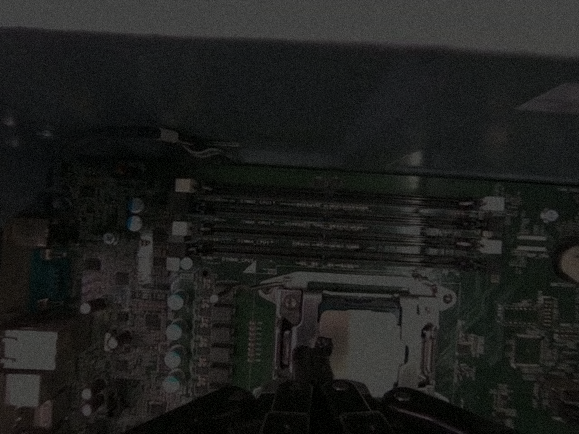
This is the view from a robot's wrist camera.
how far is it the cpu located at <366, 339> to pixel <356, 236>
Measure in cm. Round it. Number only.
5
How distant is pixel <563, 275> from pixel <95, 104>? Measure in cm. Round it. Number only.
23
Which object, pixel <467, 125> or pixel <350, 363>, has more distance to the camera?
pixel <350, 363>
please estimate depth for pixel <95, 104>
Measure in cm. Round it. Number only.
11
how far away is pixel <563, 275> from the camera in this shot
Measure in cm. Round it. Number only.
19
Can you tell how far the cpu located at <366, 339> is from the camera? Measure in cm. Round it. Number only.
18
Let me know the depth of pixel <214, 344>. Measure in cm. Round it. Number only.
18
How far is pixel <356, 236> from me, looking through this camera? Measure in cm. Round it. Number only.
19
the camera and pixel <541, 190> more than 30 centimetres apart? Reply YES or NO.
NO
